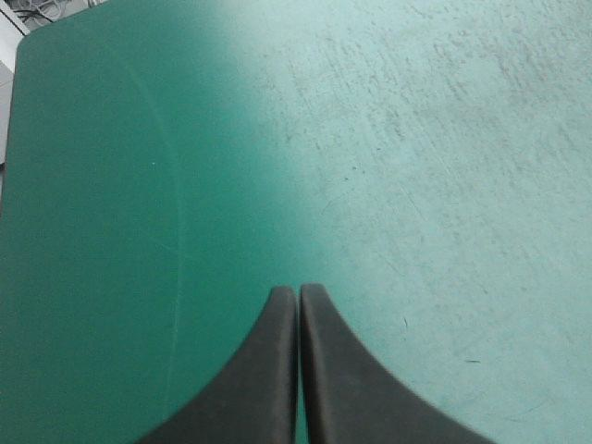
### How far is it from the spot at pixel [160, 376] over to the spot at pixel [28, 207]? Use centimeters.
25.7 centimeters

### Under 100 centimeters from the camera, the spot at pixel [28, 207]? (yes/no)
Yes

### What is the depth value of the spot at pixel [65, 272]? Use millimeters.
441 millimeters

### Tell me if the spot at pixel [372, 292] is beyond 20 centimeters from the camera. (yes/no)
Yes

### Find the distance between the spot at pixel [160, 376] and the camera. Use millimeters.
367 millimeters

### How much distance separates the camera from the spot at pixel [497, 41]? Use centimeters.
46.2 centimeters

